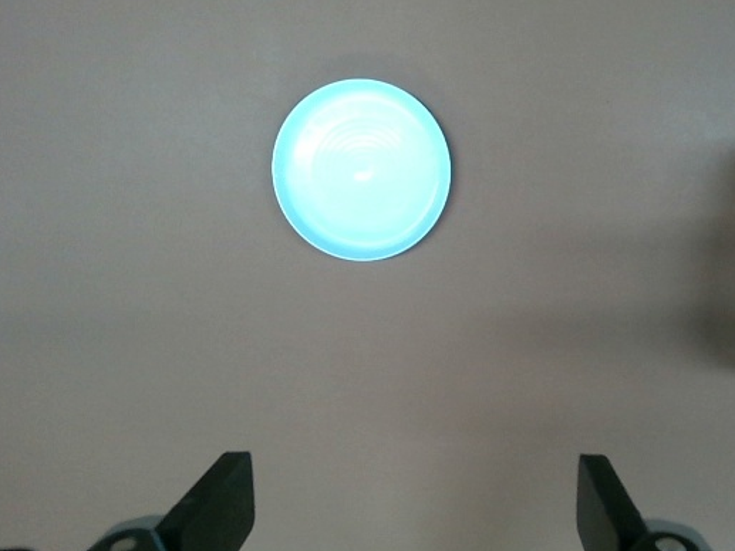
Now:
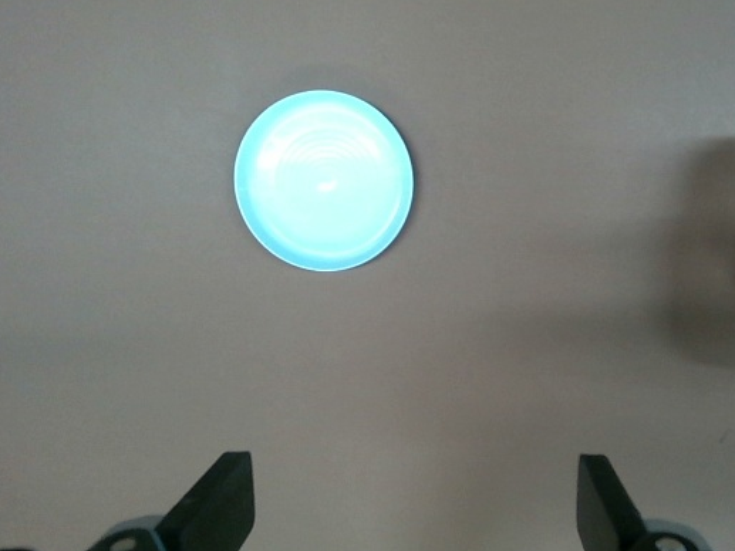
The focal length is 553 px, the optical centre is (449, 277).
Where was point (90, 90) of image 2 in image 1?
[132, 72]
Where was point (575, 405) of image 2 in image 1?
[603, 404]
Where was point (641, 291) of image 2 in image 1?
[676, 292]
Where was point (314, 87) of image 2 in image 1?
[355, 75]
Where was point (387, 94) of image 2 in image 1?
[427, 85]
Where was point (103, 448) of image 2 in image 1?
[132, 427]
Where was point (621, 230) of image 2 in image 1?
[658, 230]
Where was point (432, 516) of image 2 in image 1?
[455, 509]
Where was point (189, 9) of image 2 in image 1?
out of view
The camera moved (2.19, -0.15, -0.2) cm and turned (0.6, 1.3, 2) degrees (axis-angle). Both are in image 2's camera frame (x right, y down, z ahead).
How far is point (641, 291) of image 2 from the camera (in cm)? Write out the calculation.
In image 1: (676, 292)
Lens distortion: small
With the camera's turn undone = (676, 292) rotated by (-0.6, -1.3, -2) degrees = (662, 290)
Shift in x = 662 - 641 = 21 px
Pixels from centre = 662 - 449 = 213 px
Depth = (focal length × move right - pixels from centre × move ahead) / shift = (553 × 2.19 - 213 × (-0.2)) / 21 = (1211.07 - (-42.6)) / 21 = 1253.67 / 21 = 59.7 cm
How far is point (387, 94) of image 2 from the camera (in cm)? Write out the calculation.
In image 1: (427, 85)
Lens distortion: small
With the camera's turn undone = (427, 85) rotated by (-0.6, -1.3, -2) degrees = (408, 92)
Shift in x = 408 - 387 = 21 px
Pixels from centre = 408 - 449 = -41 px
Depth = (focal length × move right - pixels from centre × move ahead) / shift = (553 × 2.19 - (-41) × (-0.2)) / 21 = (1211.07 - 8.2) / 21 = 1202.87 / 21 = 57.3 cm
